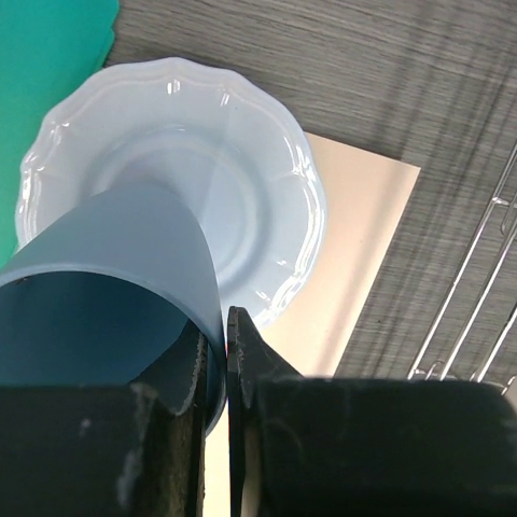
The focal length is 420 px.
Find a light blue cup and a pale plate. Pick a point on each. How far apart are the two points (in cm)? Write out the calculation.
Light blue cup: pixel (93, 301), depth ≈ 17.9 cm
Pale plate: pixel (181, 124), depth ≈ 19.4 cm
Offset across the image ≈ 8.7 cm
Depth offset = 19.4 - 17.9 = 1.5 cm
Straight-line distance = √(offset across the image² + depth offset²) = √(8.7² + 1.5²) = 8.8 cm
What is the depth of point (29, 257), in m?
0.11
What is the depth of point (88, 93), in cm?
18.3
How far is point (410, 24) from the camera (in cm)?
20.9
